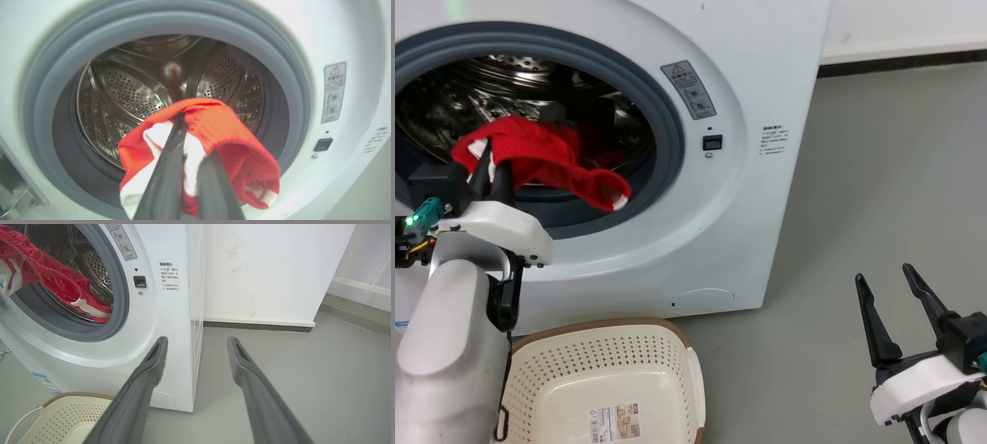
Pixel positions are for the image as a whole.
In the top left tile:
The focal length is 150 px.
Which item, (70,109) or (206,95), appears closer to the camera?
(70,109)

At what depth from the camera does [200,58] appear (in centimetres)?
52.0

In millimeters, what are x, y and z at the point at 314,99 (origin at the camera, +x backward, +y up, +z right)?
(-181, 12, 140)

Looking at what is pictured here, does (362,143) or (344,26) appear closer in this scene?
(344,26)

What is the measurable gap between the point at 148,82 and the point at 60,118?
1.226 feet

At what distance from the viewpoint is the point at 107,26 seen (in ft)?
0.378

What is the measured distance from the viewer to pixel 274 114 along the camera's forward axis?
0.230 m

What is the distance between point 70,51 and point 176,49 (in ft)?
1.303

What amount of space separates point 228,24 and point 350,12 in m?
0.113

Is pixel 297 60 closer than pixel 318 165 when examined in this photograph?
Yes

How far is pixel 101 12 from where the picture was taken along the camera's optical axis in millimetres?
111

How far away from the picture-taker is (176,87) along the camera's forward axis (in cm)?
55.4

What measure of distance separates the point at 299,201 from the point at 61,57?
393 millimetres

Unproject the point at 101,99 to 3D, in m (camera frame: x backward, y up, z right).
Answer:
(-0.518, 0.037, -0.324)

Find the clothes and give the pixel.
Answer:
[218, 128]

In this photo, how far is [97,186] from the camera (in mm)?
239

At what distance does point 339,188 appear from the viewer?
0.860 ft

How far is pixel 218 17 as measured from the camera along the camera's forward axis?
122 millimetres
